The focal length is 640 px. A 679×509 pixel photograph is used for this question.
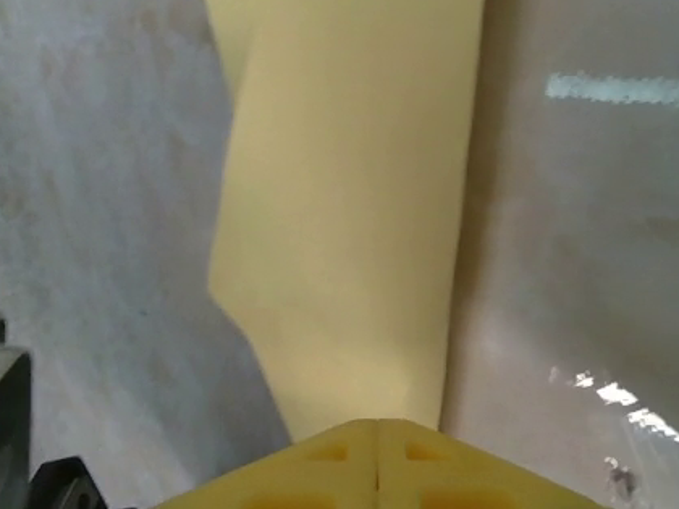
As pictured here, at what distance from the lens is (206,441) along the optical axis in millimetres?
214

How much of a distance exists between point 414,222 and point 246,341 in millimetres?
87

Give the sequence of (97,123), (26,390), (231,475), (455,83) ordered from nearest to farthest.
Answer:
(231,475) < (455,83) < (26,390) < (97,123)

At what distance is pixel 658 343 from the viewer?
0.091 meters

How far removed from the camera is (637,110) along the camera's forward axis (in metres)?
0.085

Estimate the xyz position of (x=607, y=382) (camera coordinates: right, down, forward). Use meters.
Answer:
(0.042, 0.020, 0.099)

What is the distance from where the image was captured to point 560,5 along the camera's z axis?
90mm

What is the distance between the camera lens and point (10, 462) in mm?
118

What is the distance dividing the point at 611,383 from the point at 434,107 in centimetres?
5.2

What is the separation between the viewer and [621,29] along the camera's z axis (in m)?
0.084

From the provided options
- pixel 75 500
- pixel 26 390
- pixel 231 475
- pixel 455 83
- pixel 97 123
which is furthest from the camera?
pixel 97 123

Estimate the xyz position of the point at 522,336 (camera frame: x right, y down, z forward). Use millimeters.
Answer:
(32, 14, 109)

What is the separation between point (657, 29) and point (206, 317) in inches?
5.89

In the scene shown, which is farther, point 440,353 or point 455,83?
point 440,353

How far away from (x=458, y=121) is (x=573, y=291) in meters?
0.033

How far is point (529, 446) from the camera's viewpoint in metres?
0.113

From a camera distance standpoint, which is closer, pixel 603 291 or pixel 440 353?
pixel 603 291

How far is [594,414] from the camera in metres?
0.102

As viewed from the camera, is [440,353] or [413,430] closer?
[413,430]

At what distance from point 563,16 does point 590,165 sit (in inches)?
0.88

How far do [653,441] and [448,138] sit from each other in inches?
2.22

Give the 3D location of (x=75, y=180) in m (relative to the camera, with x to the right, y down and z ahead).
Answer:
(-0.104, -0.030, 0.256)

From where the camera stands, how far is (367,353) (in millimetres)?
122
